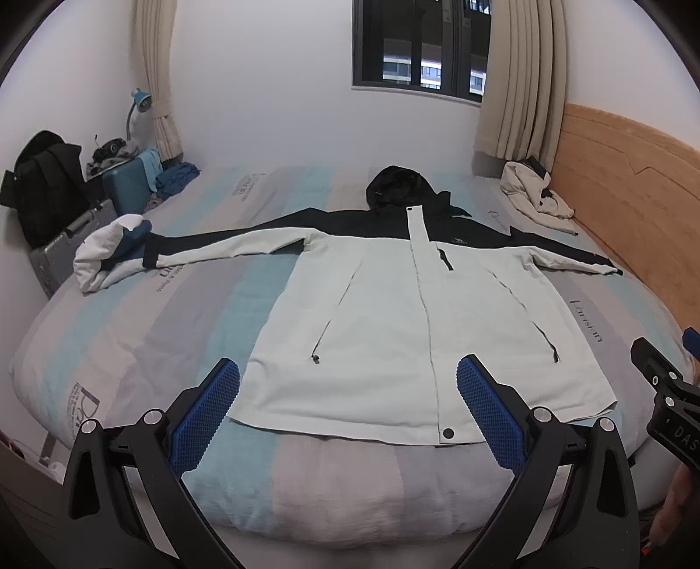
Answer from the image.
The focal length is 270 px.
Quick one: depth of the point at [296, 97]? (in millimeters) 1079
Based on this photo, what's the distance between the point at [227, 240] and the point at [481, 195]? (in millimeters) 1043
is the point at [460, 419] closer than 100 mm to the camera no
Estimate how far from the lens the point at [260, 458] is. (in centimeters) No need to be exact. 27
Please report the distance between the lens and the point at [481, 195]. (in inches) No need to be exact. 42
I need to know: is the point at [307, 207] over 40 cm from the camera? yes
